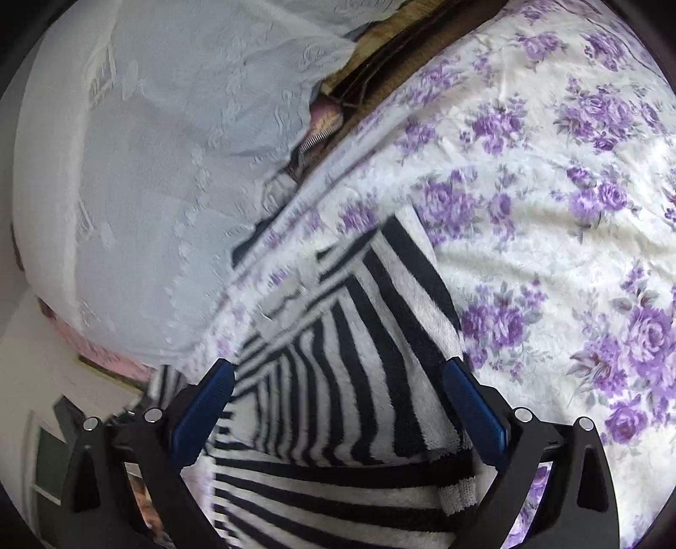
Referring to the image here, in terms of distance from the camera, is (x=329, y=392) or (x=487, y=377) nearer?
(x=487, y=377)

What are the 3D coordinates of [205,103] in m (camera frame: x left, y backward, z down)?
(0.245, -0.339, -0.333)

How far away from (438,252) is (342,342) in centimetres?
9.9

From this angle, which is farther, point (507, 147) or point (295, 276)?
point (295, 276)

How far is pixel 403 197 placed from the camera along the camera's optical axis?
0.199 metres

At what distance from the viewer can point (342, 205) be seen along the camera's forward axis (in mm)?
261

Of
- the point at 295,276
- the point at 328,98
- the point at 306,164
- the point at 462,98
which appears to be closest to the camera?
the point at 462,98

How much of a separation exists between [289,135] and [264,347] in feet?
1.189

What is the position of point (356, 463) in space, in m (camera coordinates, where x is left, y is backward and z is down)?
(-0.010, -0.135, 0.111)

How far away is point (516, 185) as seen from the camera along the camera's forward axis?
4.82 inches

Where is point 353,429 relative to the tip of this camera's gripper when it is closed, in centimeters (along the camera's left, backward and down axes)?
(-0.7, -2.4, 5.8)

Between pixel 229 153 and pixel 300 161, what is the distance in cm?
14.4

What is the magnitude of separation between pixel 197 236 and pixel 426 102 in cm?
59.5

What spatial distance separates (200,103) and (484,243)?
1.649 ft

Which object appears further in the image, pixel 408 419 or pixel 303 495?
pixel 303 495

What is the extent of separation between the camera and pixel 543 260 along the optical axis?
0.333ft

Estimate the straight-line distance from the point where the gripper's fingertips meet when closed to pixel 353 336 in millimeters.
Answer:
65

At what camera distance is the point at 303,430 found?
0.645ft

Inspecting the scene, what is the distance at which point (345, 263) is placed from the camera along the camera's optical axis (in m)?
0.254

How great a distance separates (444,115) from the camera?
17.6 cm

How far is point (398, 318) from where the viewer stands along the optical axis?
15.5 cm

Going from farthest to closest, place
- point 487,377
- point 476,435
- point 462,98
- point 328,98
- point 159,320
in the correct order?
point 159,320 → point 328,98 → point 462,98 → point 487,377 → point 476,435

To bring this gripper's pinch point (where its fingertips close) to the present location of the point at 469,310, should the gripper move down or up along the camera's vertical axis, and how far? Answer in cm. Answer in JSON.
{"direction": "up", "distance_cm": 2.3}

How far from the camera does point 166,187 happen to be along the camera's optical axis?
47.3 cm

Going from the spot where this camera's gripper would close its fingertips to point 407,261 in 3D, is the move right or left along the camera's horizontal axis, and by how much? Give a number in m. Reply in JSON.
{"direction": "right", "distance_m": 0.041}

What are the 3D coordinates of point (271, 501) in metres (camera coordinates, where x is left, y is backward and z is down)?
(0.067, -0.180, 0.208)

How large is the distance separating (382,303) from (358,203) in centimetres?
11.7
